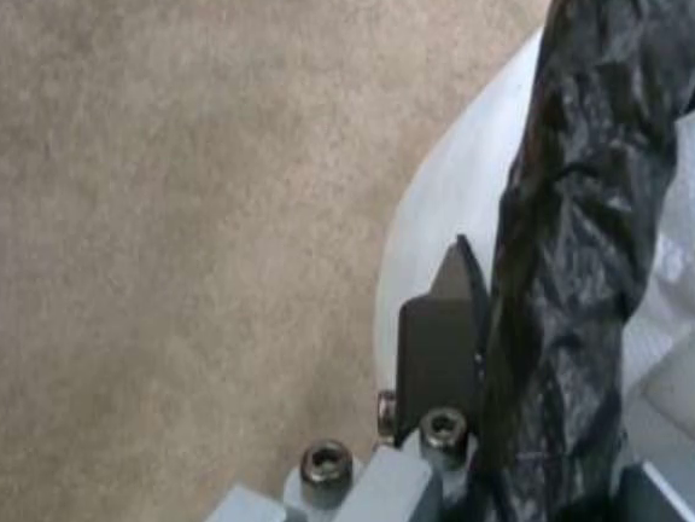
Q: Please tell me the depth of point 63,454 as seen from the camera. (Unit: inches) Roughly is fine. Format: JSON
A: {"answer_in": 16}
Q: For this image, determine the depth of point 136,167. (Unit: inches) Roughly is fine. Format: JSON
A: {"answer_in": 19}
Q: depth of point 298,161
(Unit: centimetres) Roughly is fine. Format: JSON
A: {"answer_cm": 52}
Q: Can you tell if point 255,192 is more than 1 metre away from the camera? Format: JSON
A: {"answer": false}
